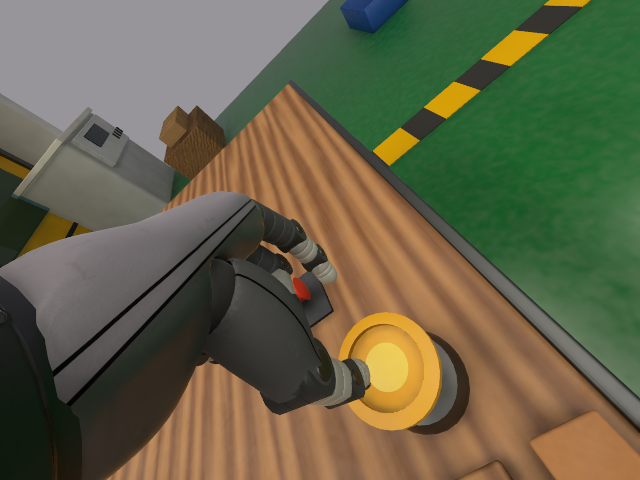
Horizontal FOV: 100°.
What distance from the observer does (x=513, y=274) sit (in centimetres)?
99.7

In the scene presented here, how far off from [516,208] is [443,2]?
2.07 m

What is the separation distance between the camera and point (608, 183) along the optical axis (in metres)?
0.96

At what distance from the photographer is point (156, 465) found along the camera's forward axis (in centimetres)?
50.0

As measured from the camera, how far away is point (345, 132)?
25.89 inches

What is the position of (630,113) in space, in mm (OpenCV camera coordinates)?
(1179, -480, 1025)

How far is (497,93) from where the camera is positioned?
4.682 ft

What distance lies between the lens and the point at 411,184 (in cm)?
147.1

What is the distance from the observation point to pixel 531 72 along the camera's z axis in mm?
1367

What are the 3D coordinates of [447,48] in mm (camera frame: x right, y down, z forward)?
(873, -1312, 1849)

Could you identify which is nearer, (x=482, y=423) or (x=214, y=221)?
(x=214, y=221)

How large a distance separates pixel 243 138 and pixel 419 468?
3.534 ft

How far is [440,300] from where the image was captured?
350mm

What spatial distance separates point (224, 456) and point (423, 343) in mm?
394

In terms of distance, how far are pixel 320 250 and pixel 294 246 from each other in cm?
2.1

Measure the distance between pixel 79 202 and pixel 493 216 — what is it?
4214 mm

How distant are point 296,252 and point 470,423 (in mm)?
269

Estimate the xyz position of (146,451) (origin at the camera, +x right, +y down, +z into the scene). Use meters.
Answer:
(-0.343, 0.418, 0.534)

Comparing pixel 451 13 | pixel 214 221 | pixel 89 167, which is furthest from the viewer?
pixel 89 167

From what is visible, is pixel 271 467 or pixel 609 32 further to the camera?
pixel 609 32

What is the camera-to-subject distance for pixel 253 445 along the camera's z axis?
1.331 feet

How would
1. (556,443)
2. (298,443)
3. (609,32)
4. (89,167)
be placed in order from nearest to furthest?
(556,443) → (298,443) → (609,32) → (89,167)

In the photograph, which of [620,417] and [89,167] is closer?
[620,417]
